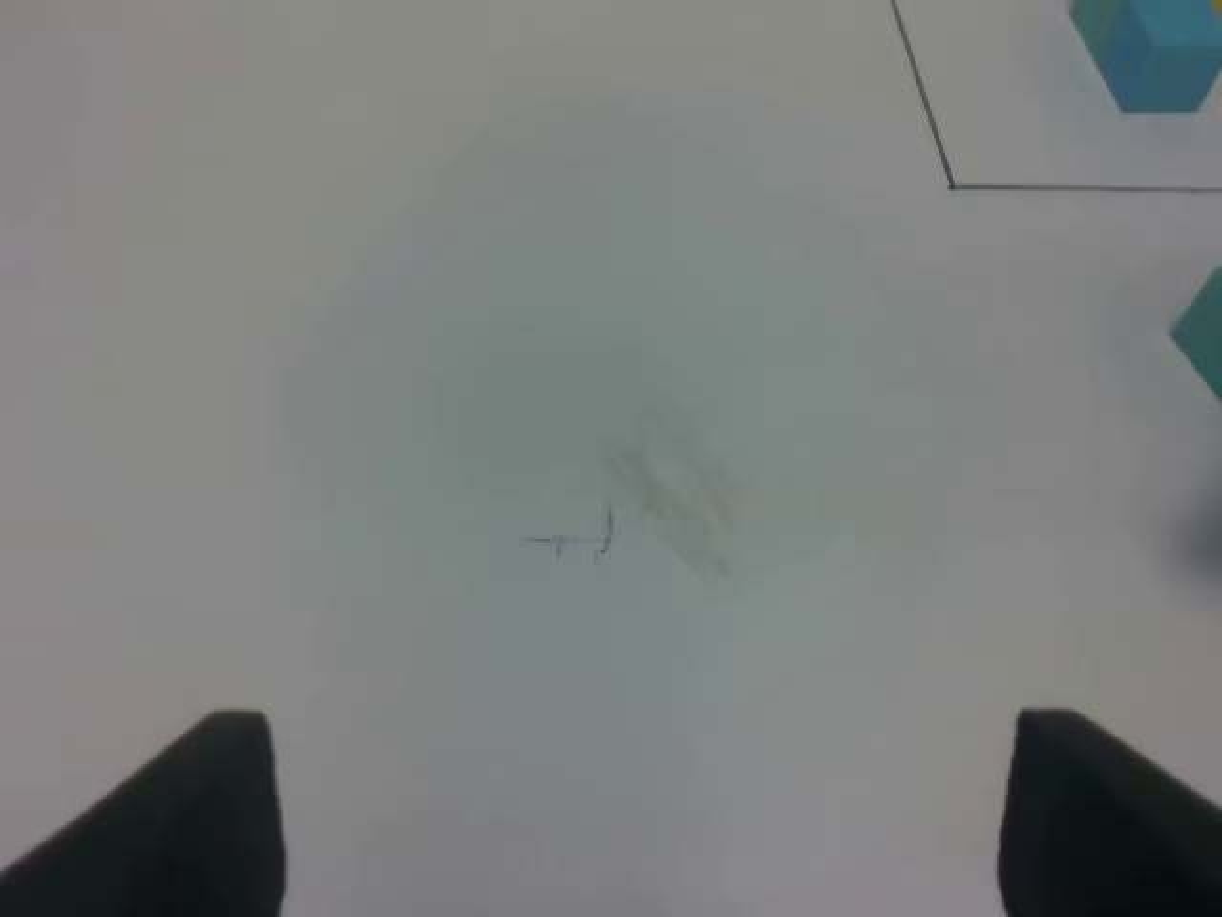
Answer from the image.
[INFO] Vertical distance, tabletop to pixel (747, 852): 0.0 inches.
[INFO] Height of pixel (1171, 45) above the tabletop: 1.2 inches.
